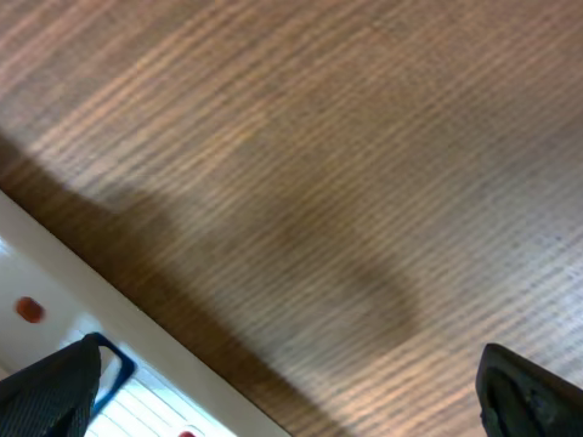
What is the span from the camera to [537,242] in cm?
10.9

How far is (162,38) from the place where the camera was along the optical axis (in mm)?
108

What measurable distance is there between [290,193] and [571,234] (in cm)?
7.9

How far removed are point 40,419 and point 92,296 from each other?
4.0 cm

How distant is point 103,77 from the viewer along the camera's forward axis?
0.363 feet

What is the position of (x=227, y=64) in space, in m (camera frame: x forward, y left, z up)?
(0.108, 0.018, 0.042)

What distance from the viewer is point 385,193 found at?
111 millimetres

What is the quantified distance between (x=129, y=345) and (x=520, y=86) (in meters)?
0.125

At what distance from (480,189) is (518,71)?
33 millimetres

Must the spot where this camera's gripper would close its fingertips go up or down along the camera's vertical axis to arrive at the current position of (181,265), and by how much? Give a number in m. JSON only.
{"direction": "up", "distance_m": 0.021}

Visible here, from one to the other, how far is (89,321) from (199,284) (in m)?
0.031

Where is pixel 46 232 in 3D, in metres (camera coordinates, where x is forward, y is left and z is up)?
(0.118, 0.074, -0.004)

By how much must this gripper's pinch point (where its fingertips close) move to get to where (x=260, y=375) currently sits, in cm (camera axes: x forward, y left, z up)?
(2.5, 0.9, -1.3)

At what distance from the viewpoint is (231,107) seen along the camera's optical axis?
110 millimetres

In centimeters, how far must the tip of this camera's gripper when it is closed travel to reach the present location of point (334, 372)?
3.0

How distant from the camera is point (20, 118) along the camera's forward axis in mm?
114

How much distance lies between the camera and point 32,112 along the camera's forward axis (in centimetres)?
11.4

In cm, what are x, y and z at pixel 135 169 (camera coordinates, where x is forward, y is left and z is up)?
(11.4, 4.5, 1.4)

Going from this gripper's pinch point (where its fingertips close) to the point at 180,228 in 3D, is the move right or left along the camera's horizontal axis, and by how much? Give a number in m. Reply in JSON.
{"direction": "left", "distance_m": 0.032}

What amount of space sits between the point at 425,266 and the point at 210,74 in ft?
0.266

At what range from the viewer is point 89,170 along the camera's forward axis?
11.5 cm

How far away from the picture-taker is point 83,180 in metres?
0.115
